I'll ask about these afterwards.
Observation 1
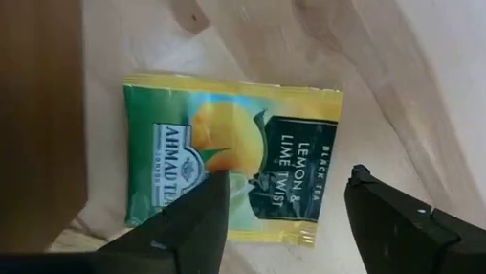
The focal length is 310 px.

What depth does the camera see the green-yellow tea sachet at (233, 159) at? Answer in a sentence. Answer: It's roughly 4.6 inches from the lens.
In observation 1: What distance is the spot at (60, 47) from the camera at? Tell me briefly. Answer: Somewhere near 3.9 inches.
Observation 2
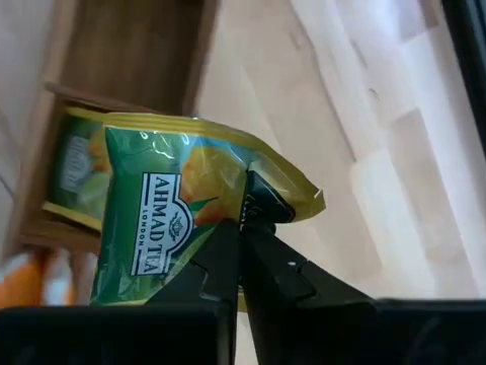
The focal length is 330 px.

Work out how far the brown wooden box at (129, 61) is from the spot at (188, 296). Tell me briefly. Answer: Best guess: 7.1 inches.
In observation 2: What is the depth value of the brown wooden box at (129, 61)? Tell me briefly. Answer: Roughly 7.9 inches from the viewpoint.
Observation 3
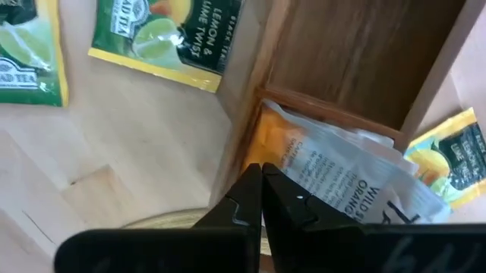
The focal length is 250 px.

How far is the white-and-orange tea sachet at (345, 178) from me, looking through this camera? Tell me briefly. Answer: Approximately 3.7 inches.
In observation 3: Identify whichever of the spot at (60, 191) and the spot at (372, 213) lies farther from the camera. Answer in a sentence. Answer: The spot at (60, 191) is further away.
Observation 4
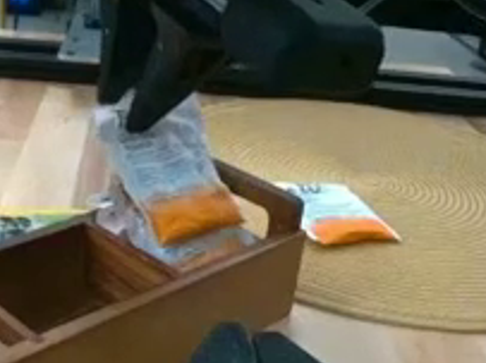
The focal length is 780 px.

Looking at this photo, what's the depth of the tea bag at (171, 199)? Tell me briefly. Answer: 14.6 inches, roughly.
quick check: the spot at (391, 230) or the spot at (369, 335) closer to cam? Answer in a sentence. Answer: The spot at (369, 335) is the nearer one.
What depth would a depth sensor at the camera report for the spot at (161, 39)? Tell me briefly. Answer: Roughly 13.4 inches from the viewpoint.
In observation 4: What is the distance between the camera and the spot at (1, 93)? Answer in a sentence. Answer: The spot at (1, 93) sits about 26.3 inches away.
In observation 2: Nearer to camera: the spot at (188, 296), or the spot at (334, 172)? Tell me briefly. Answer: The spot at (188, 296), it seems.
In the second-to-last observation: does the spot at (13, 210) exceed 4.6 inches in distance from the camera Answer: yes
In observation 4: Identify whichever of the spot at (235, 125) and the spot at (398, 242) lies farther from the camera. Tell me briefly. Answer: The spot at (235, 125).
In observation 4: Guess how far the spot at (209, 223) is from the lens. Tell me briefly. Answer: Approximately 14.8 inches.
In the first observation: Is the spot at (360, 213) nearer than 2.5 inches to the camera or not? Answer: no
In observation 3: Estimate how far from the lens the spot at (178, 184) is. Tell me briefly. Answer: 6.8 inches from the camera.
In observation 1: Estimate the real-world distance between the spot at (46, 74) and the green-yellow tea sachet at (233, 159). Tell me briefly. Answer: 2.5 inches
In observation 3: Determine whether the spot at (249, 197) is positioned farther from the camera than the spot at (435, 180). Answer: no
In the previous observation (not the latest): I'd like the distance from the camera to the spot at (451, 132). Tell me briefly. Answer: 6.2 inches, roughly.
